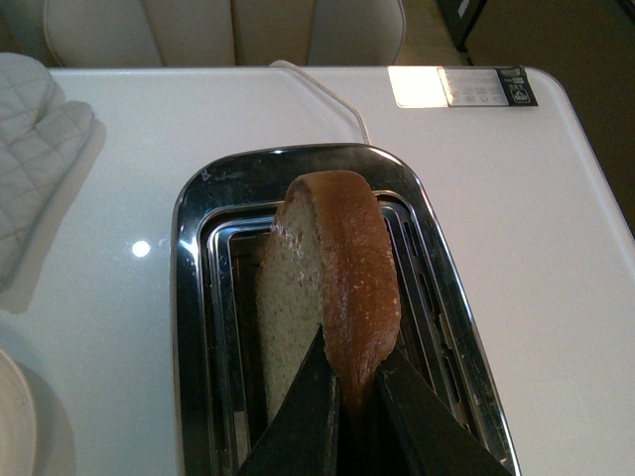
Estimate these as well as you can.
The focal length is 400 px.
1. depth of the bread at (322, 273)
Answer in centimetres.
8.5 centimetres or so.
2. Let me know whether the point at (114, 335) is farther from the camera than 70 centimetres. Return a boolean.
False
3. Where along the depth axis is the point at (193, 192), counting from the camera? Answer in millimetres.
It's roughly 223 millimetres from the lens.
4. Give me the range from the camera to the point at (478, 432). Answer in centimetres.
18.6 centimetres, roughly.
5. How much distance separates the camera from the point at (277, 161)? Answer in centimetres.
Maybe 23.4 centimetres.
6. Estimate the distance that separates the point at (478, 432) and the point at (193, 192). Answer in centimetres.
Somewhere around 19.2 centimetres.
